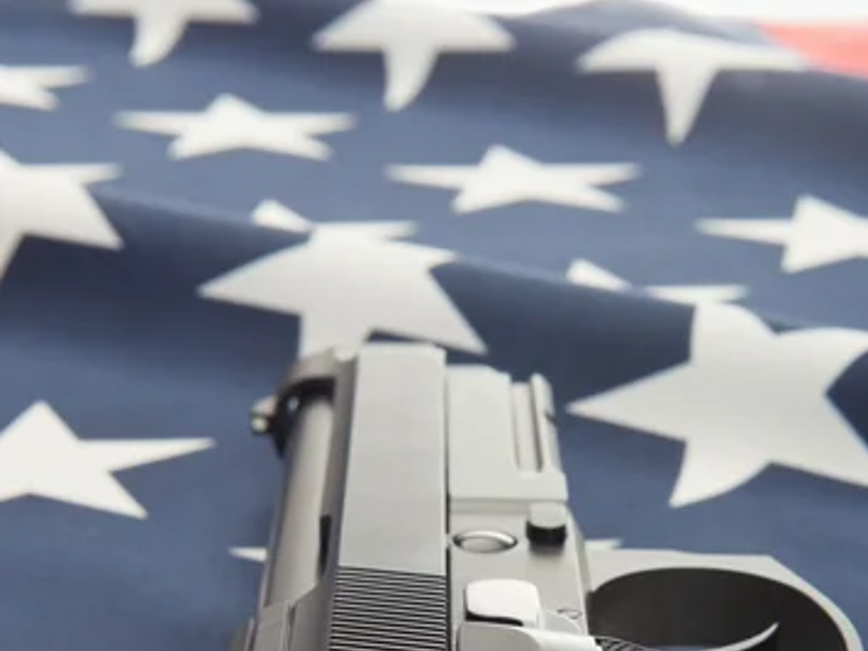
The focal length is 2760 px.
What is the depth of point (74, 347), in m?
0.520
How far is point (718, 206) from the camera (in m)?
0.601
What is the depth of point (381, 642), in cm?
33.7
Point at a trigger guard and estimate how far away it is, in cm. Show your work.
Position in the image: (720, 608)
Endpoints: (591, 581), (859, 637)
Apparent span = √((859 - 591)² + (637 - 581)²) = 274 px
Actual span ≈ 4.0 cm
Depth = focal length × actual span / apparent span = 2760 × 4.0 / 274 = 40.3 cm
